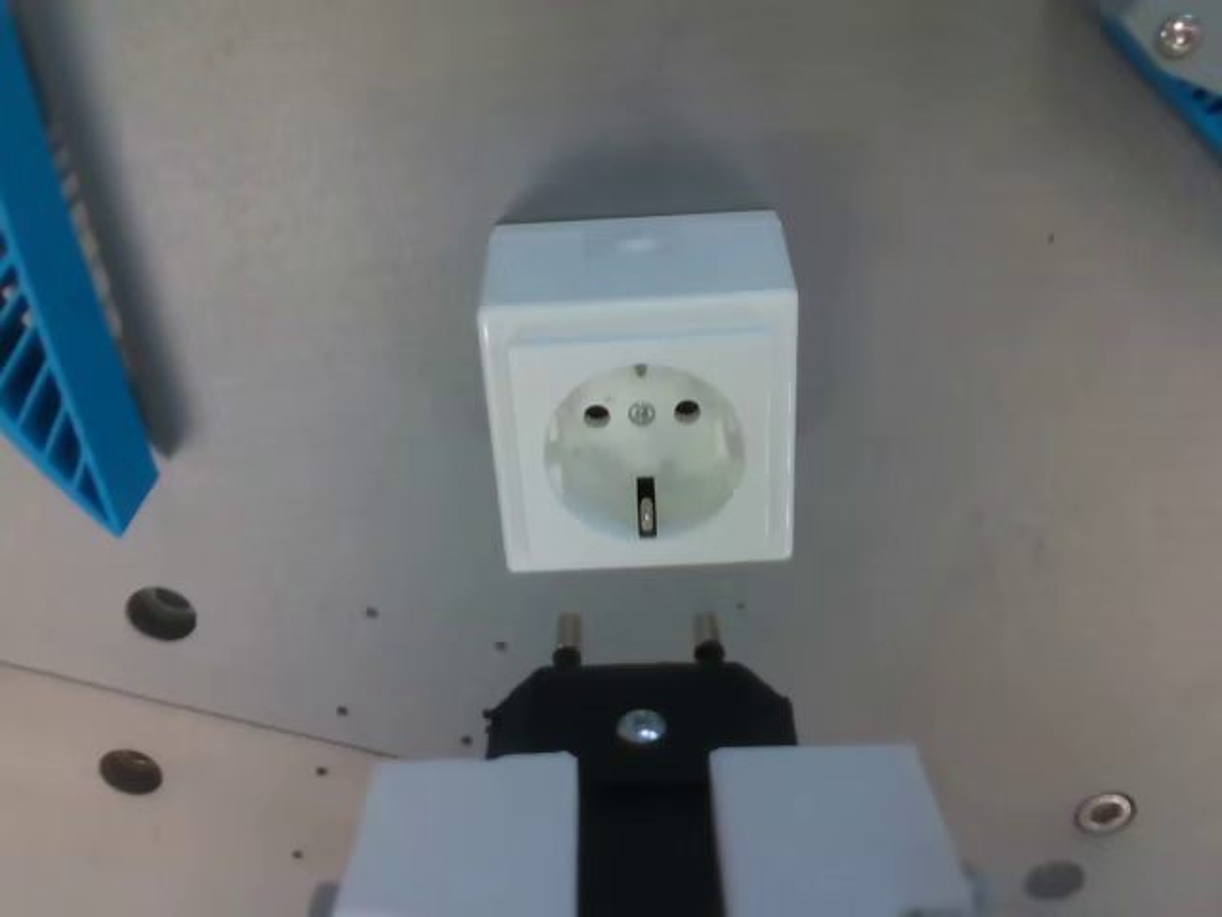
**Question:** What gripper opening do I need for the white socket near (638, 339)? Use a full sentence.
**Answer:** From the image, the width of the white socket near (638, 339) is estimated at 5.9 centimeters.

